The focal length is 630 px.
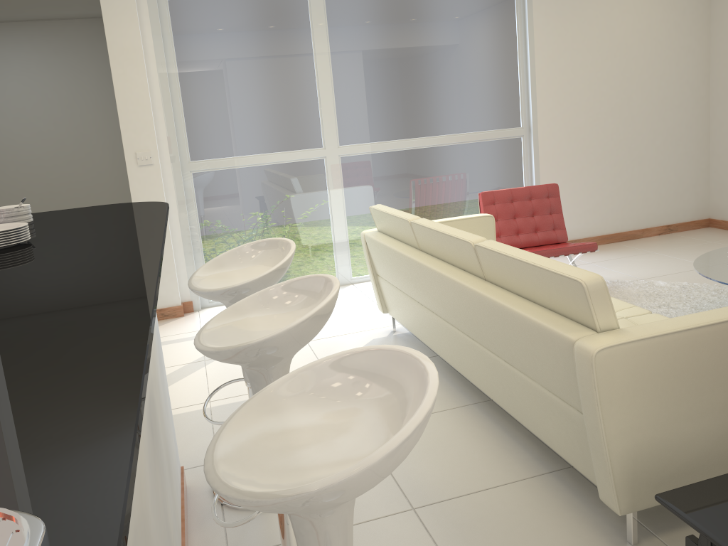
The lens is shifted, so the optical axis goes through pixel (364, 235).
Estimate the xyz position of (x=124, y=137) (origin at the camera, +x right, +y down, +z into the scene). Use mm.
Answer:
(-1899, -778, 4981)

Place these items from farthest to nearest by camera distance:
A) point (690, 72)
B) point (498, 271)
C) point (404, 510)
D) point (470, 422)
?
1. point (690, 72)
2. point (470, 422)
3. point (498, 271)
4. point (404, 510)

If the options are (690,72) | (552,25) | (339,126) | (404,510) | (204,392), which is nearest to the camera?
(404,510)

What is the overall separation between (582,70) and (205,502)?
5271 mm

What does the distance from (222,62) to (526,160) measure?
3.01 meters

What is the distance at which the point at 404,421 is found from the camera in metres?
1.15

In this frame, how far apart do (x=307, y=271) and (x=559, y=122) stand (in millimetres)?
2852

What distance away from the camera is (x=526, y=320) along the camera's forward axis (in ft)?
7.41

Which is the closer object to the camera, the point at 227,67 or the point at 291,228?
the point at 227,67

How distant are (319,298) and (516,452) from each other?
136 cm

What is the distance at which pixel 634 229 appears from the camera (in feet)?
21.6

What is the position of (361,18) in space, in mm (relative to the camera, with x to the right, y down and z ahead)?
(-22, -1906, 5529)

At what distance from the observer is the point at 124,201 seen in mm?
9003

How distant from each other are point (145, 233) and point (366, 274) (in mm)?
4142

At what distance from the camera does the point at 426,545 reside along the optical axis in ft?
7.20

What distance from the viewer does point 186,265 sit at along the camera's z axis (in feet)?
17.6

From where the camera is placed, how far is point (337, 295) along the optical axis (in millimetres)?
1801

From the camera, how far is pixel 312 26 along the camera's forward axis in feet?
17.8

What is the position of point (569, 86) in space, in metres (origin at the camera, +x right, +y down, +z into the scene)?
(2.00, -1.45, 6.13)

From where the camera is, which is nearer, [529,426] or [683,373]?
[683,373]

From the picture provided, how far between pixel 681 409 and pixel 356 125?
13.5 feet

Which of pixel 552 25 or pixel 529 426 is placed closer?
pixel 529 426

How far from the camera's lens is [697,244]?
20.1ft
